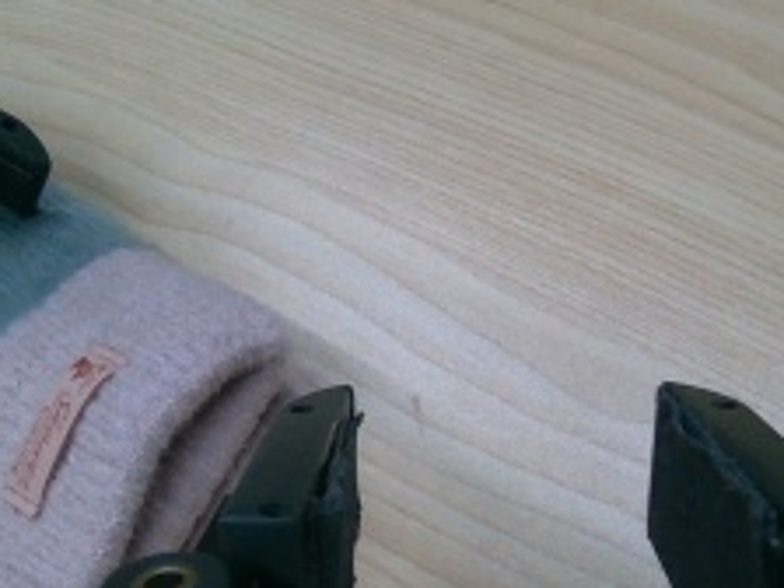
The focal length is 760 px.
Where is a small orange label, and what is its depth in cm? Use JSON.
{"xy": [92, 369], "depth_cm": 13.6}
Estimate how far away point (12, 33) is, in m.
0.246
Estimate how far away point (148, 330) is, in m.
0.140
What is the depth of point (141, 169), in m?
0.212
